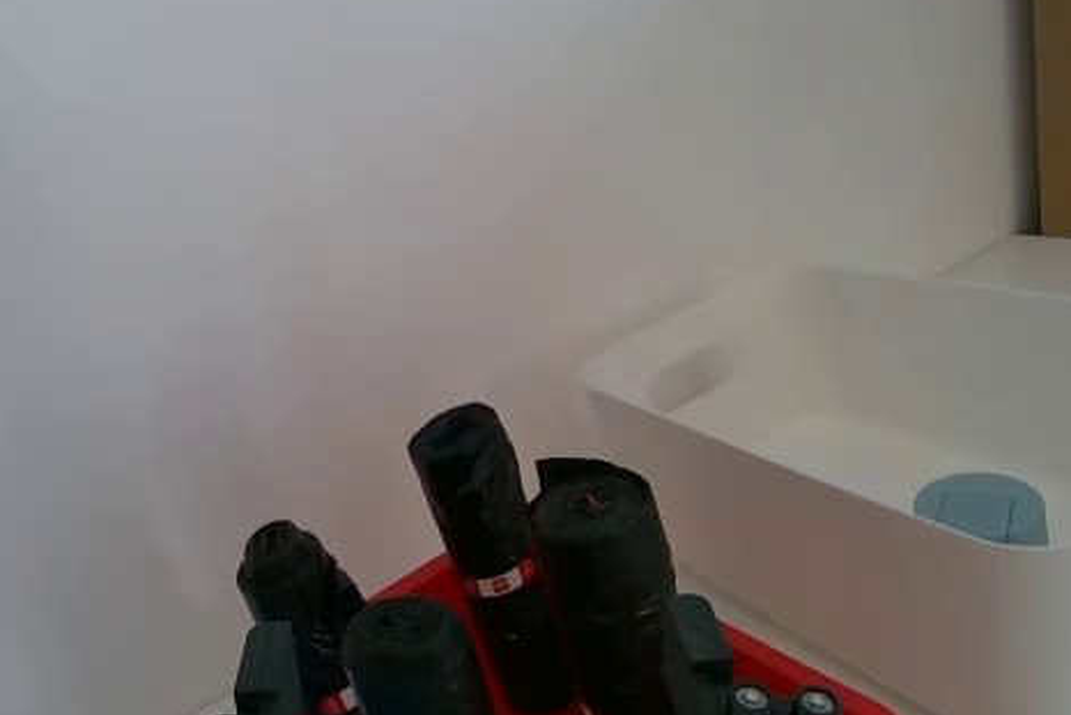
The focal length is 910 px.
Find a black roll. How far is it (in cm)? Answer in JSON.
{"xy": [463, 456], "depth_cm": 39.4}
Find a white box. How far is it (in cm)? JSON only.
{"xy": [789, 412], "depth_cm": 61.7}
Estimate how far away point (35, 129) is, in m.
0.444
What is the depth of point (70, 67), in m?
0.447
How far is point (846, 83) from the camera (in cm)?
69.3
